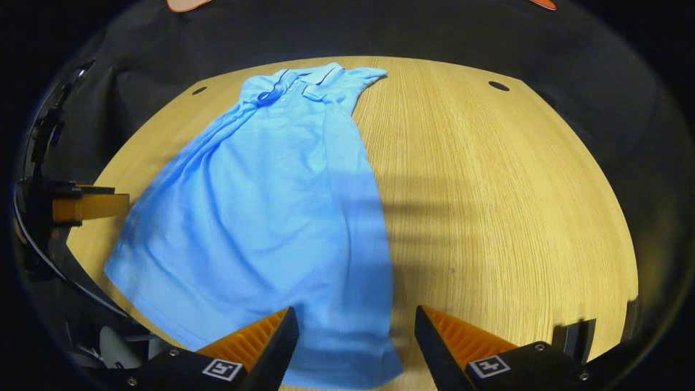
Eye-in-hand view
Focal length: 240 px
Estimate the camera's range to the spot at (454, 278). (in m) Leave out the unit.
0.155
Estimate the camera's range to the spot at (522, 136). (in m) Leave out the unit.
0.269
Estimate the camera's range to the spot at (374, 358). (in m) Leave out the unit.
0.118
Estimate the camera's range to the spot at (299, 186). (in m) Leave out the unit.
0.224
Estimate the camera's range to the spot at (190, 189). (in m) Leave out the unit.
0.236
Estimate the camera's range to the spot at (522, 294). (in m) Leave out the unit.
0.134
